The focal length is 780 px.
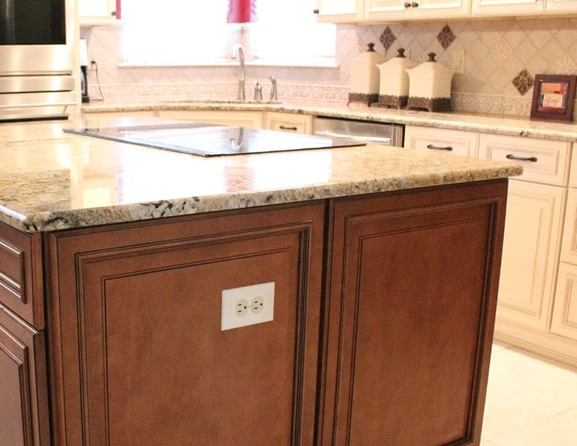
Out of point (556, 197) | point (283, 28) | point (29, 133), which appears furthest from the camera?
point (283, 28)

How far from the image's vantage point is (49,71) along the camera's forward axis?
4.30 meters

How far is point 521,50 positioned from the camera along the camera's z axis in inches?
161

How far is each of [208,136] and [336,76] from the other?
278 centimetres

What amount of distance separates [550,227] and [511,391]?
712 millimetres

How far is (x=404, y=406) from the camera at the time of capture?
77.8 inches

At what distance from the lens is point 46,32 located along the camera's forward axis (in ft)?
14.0

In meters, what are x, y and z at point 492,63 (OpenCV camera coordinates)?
(1.07, -0.84, 4.22)

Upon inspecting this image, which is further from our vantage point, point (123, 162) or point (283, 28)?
point (283, 28)

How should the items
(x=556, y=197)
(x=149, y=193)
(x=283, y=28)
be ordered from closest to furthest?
(x=149, y=193)
(x=556, y=197)
(x=283, y=28)

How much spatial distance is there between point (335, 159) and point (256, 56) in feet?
12.4

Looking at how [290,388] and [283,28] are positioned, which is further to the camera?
[283,28]

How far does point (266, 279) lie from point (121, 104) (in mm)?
3228

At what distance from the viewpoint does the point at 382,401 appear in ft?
6.30

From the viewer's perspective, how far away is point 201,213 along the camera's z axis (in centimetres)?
147

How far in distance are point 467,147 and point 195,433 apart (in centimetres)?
230

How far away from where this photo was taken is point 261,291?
1624 mm

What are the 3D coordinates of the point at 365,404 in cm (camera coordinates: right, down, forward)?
(19, 44, 188)

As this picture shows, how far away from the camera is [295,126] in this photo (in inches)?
174

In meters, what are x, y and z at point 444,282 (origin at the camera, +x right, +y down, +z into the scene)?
(0.39, 0.15, 1.97)

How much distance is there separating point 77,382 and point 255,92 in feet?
13.3

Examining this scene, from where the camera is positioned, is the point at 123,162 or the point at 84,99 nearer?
the point at 123,162

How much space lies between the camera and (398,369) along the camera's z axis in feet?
6.33
